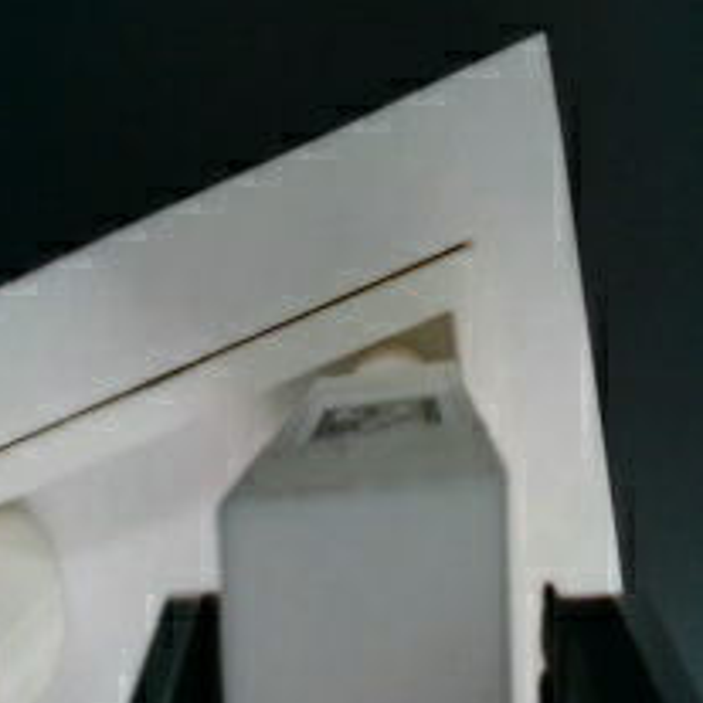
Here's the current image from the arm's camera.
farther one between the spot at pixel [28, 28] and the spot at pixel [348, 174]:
The spot at pixel [28, 28]
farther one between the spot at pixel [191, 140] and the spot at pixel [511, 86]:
The spot at pixel [191, 140]
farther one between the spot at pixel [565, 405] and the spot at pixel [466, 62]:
The spot at pixel [466, 62]
